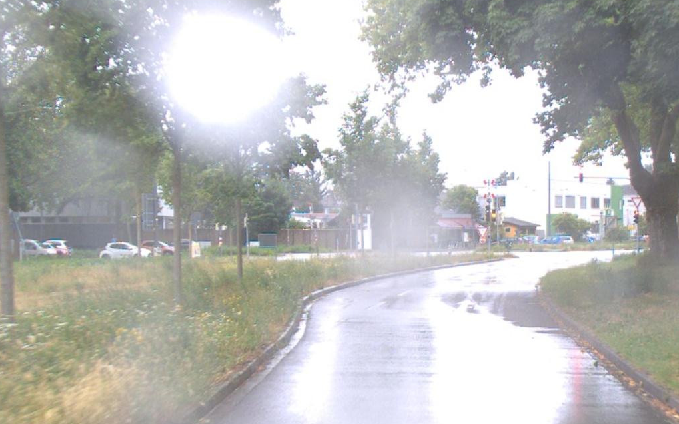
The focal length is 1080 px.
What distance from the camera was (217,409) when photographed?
9490mm

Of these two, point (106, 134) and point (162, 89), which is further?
point (106, 134)

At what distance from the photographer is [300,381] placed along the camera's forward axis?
1130 centimetres

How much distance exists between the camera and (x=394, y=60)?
28786 mm

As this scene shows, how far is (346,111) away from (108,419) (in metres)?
36.1

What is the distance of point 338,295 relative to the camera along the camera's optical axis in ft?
92.9

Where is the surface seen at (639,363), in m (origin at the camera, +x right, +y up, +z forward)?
(3.46, -1.66, 12.21)

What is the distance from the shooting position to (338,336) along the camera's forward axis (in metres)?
17.1

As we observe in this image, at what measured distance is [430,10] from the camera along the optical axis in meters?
21.2

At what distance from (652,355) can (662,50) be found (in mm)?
6141

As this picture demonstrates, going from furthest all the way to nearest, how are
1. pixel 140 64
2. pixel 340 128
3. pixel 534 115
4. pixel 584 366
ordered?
pixel 340 128, pixel 534 115, pixel 140 64, pixel 584 366

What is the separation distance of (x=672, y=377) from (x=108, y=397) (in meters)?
6.21

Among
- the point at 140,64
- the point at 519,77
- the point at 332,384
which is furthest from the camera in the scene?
the point at 519,77

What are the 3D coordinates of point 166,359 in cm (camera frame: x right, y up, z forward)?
(-155, -126, 970)

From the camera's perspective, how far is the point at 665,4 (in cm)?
1887

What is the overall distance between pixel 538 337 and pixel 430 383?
20.5 ft

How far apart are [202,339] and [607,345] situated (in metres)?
6.42

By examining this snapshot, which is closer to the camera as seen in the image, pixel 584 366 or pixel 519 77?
pixel 584 366

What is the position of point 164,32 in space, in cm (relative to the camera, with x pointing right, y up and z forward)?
(-269, 264, 1688)

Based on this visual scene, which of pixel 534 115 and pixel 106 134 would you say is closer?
pixel 106 134

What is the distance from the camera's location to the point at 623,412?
30.8 feet

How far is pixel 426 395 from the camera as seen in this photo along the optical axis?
34.5 ft

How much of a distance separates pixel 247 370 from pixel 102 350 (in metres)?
1.81
